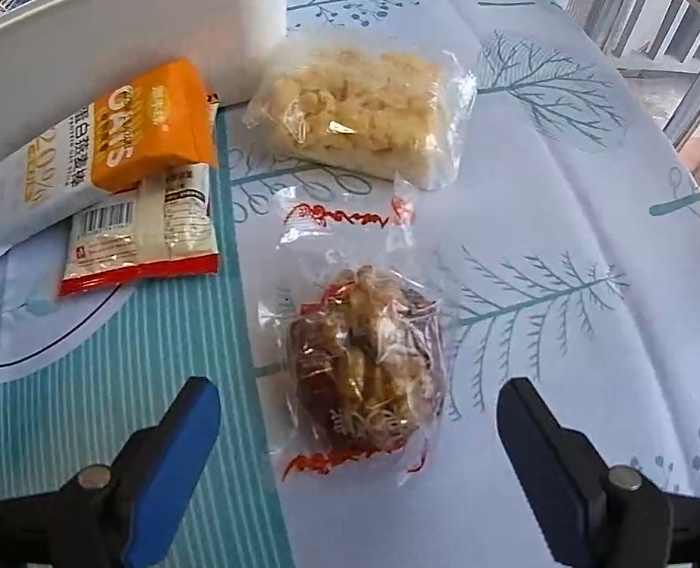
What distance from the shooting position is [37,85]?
14.7cm

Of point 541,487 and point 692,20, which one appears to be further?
point 692,20

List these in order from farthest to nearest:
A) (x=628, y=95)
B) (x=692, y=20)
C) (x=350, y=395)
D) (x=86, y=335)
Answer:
(x=692, y=20), (x=628, y=95), (x=86, y=335), (x=350, y=395)

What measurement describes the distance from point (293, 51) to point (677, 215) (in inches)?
7.67

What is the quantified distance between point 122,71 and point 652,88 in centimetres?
140.8

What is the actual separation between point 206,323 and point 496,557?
128 millimetres

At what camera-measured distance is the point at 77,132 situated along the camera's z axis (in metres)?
0.157

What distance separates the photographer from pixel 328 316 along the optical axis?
5.28 inches

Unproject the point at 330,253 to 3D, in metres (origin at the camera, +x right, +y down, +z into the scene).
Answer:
(-0.007, -0.011, 0.172)

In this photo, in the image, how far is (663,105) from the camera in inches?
43.60

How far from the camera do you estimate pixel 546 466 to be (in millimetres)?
82

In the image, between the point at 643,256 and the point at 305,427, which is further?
the point at 643,256

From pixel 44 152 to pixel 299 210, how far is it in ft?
0.373

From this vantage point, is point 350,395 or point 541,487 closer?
point 541,487

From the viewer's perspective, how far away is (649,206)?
0.601 feet

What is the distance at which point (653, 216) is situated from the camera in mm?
181

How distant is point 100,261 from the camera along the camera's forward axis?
0.530ft

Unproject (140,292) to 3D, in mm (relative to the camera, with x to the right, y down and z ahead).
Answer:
(-80, 4, 165)

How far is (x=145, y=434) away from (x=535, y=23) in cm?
29.5

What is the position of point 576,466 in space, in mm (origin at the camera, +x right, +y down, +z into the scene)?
(42, 35, 76)

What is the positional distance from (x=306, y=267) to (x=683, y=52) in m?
1.395

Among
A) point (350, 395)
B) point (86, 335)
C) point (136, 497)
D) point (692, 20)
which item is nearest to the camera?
point (136, 497)

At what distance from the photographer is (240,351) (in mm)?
156
